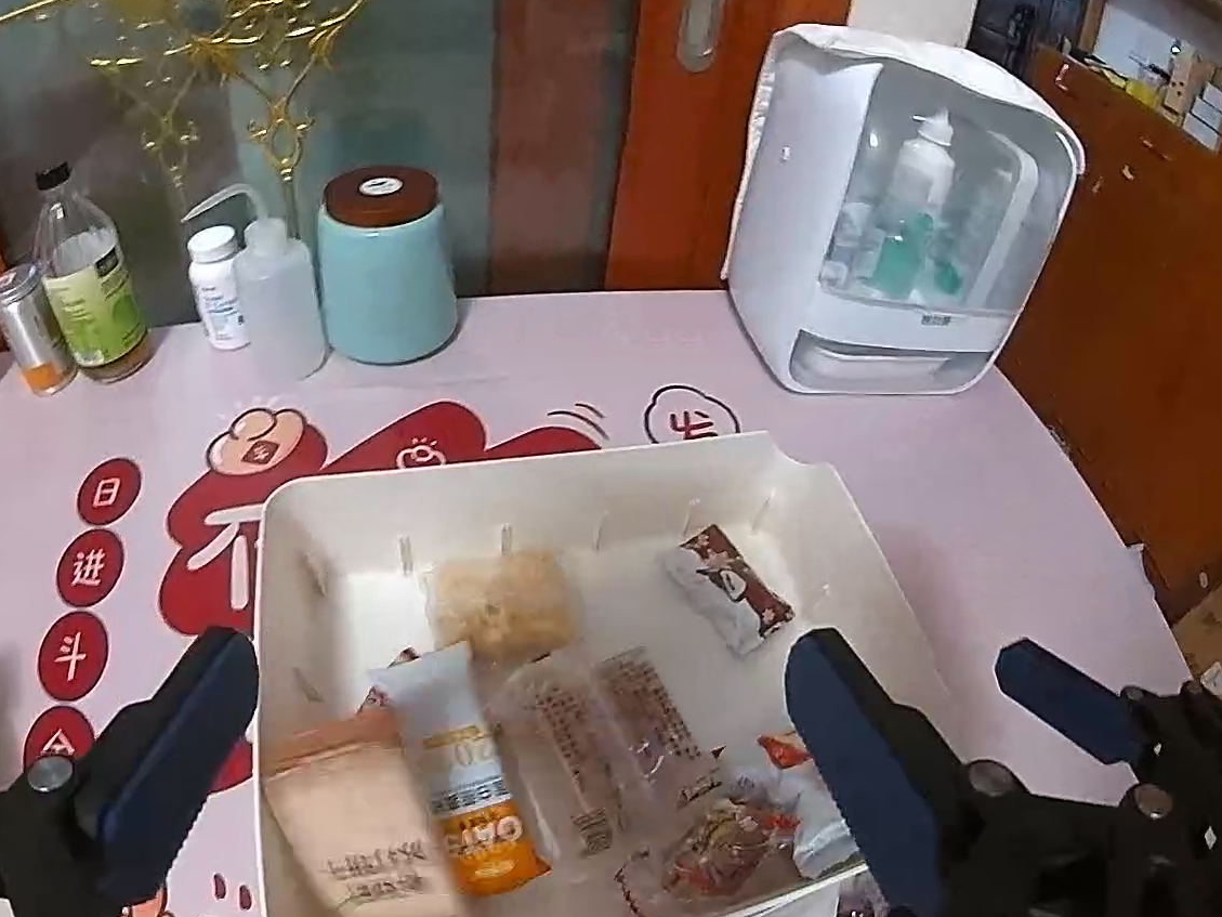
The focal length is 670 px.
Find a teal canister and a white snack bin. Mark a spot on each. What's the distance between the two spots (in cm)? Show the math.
Teal canister: pixel (389, 304), depth ≈ 48.7 cm
White snack bin: pixel (346, 545), depth ≈ 37.0 cm
Gap in the image plane ≈ 16.3 cm
Depth gap = 48.7 - 37.0 = 11.7 cm
Straight-line distance = √(gap in the image plane² + depth gap²) = √(16.3² + 11.7²) = 20.1 cm
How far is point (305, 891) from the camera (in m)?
0.225
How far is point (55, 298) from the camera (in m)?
0.429
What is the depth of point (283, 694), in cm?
27.8
